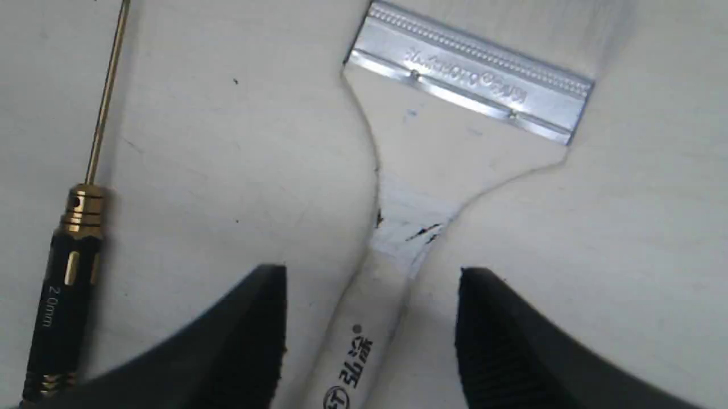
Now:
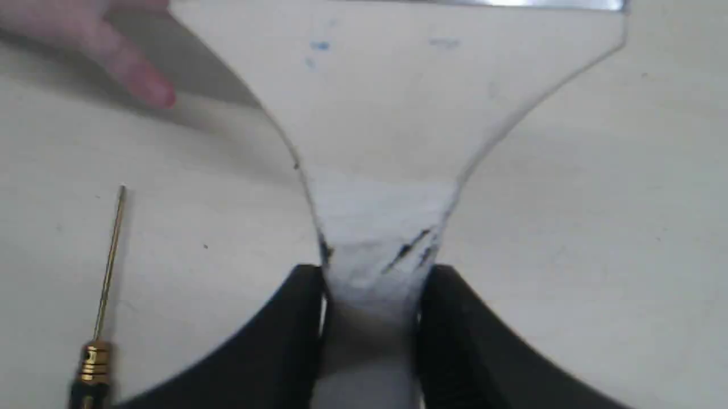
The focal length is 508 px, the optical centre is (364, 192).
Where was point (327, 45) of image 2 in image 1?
moved
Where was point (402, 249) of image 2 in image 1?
moved
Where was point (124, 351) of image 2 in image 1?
[123, 201]
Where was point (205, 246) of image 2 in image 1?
[233, 80]
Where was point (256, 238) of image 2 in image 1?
[302, 77]
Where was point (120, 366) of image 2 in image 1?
[117, 217]
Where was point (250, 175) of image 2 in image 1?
out of view
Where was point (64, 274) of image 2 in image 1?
[49, 94]
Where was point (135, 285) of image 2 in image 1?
[140, 120]
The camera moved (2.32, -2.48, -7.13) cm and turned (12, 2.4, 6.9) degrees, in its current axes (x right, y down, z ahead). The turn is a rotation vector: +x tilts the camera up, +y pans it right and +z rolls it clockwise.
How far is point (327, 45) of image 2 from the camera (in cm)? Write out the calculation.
Match in image 1: it moved, so can't triangulate
Depth by eye ≈ 11.0 cm
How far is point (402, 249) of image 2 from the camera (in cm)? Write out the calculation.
Match in image 1: it moved, so can't triangulate
Depth by eye ≈ 11.5 cm
